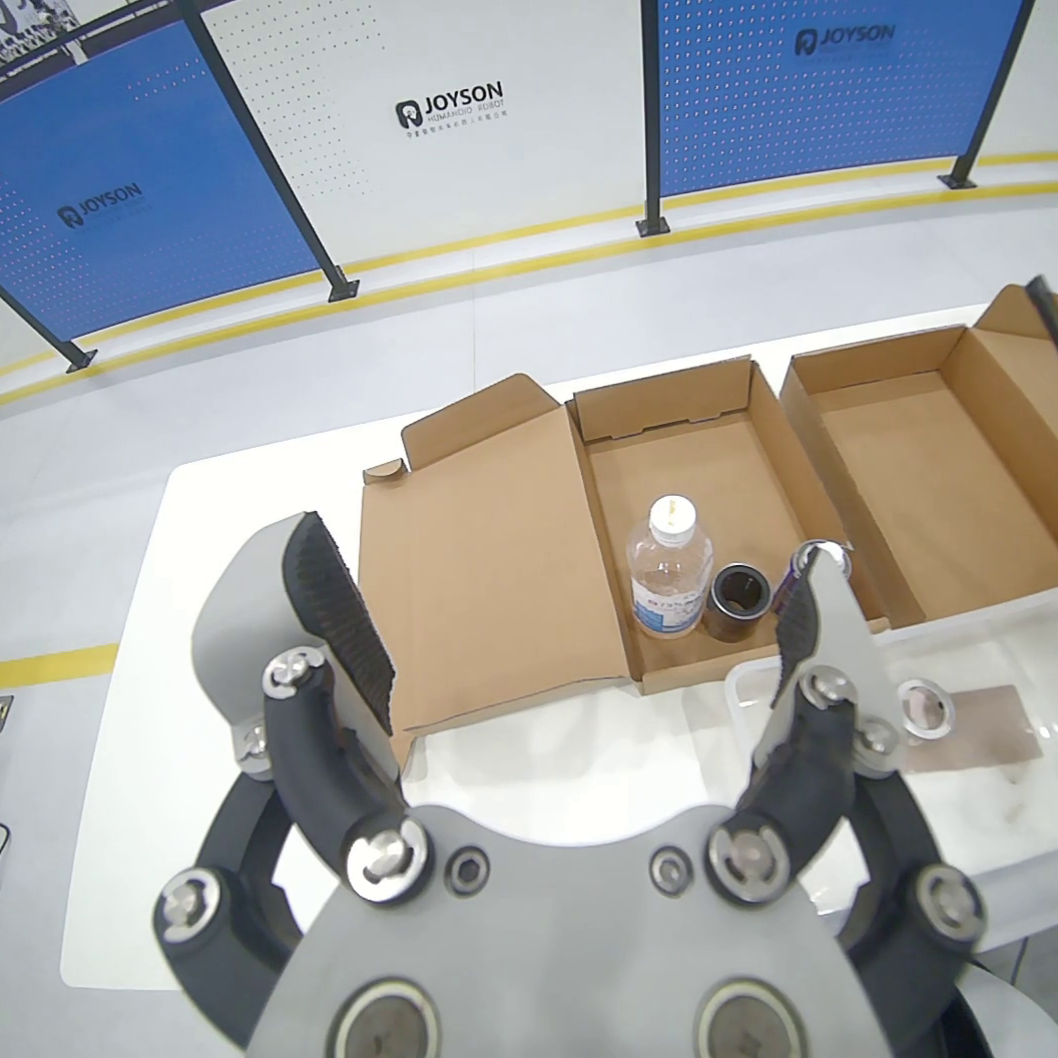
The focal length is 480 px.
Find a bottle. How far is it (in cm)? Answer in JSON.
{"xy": [666, 572], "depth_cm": 35.0}
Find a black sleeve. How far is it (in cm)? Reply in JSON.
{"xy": [735, 602], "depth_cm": 42.4}
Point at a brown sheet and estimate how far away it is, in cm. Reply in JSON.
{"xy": [979, 726], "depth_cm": 39.3}
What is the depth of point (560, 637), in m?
0.415
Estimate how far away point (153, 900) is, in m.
0.399
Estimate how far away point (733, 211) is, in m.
2.212
